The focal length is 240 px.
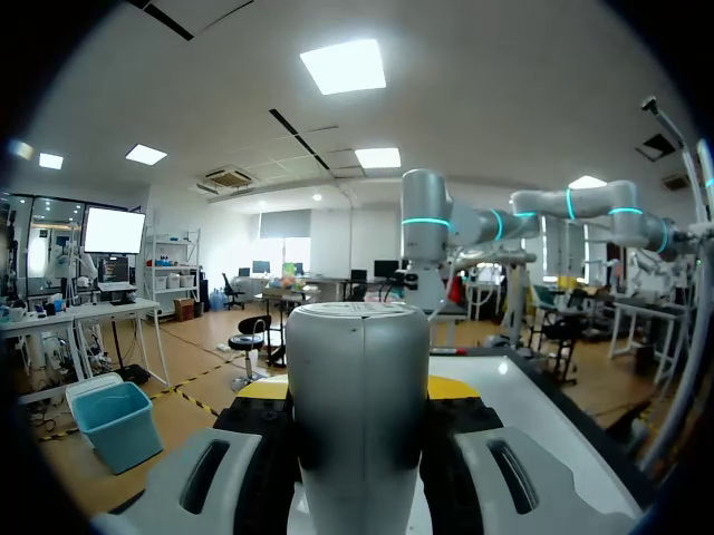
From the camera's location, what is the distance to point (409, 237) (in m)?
0.447

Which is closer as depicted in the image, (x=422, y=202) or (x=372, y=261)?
(x=422, y=202)

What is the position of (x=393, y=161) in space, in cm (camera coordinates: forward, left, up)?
(315.2, -45.0, 168.1)

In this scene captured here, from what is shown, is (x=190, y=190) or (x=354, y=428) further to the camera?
(x=190, y=190)

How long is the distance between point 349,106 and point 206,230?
4138 millimetres

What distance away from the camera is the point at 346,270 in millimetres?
4994

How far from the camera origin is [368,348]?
2.70 inches

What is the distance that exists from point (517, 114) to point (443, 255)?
2431mm

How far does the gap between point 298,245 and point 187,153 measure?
325.1cm

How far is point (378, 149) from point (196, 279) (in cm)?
412.5

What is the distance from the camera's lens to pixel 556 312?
1.621 metres

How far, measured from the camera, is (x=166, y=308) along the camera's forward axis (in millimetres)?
3223

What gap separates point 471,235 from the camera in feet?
1.600

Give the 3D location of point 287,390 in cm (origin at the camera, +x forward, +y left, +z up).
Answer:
(8.4, 3.0, -4.7)

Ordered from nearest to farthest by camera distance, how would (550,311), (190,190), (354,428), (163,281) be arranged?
(354,428), (550,311), (163,281), (190,190)

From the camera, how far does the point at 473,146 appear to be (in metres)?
2.477

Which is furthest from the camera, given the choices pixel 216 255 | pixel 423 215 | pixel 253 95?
pixel 216 255

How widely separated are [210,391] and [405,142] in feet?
11.176

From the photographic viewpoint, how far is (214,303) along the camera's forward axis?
4.414 meters

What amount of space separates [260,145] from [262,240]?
315.0cm

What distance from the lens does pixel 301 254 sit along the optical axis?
5.181 meters

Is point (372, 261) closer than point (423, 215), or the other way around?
point (423, 215)

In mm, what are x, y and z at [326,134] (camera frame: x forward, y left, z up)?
(2457, 434, 1705)
